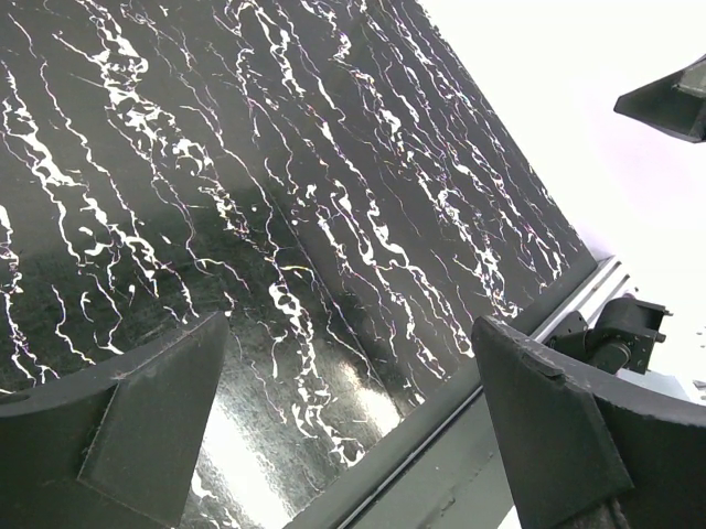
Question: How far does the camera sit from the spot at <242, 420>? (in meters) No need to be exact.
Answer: Roughly 0.40 meters

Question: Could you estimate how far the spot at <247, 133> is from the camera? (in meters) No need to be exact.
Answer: Roughly 0.52 meters

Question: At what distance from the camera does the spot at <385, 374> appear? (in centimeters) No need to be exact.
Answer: Roughly 49 centimeters

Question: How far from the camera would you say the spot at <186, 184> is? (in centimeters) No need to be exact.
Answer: Roughly 46 centimeters

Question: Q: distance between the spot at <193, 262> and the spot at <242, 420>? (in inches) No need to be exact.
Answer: Roughly 6 inches

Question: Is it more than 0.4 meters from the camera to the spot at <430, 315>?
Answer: Yes

